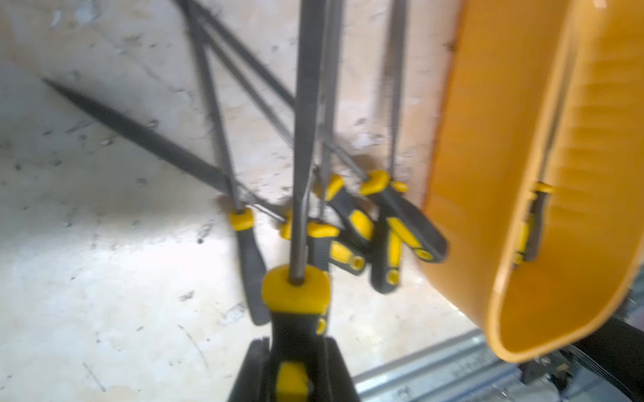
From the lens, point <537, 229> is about 26.0 centimetres away.
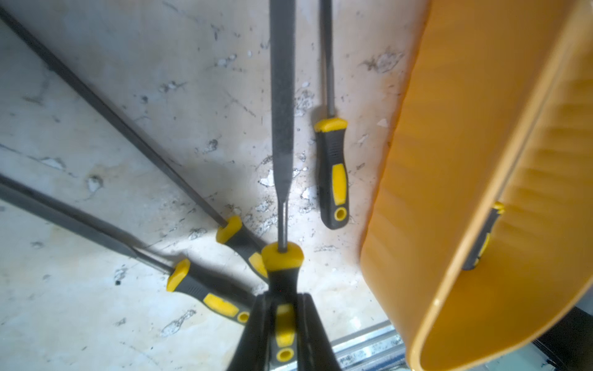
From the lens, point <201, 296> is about 12.0 centimetres away.
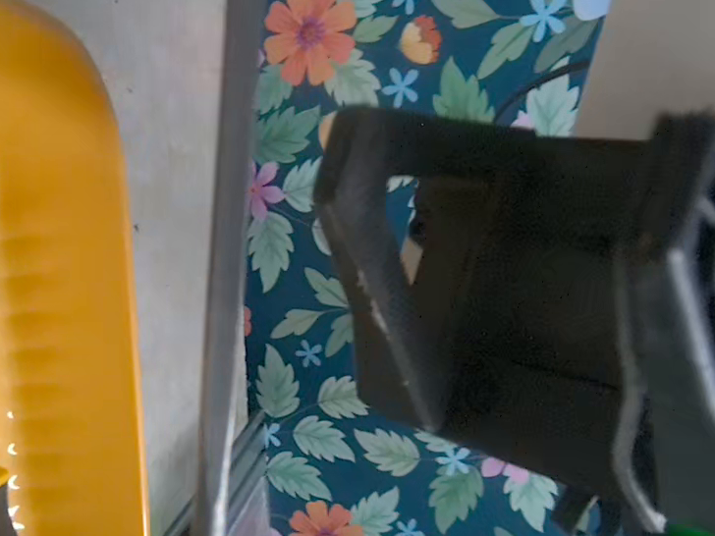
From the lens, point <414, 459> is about 70.8 centimetres away.
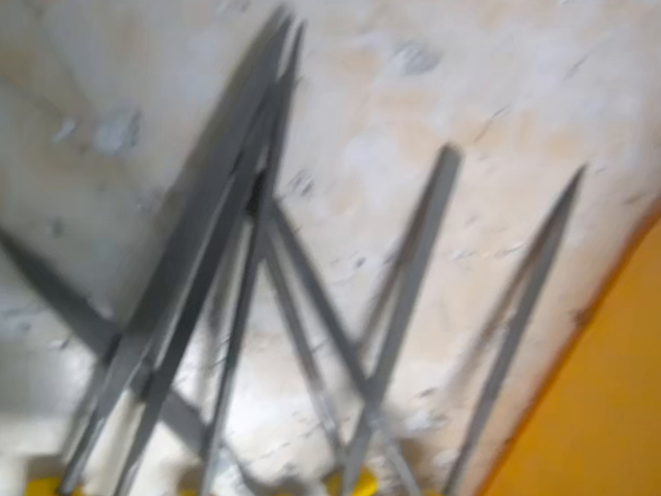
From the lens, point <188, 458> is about 13.2 centimetres away.
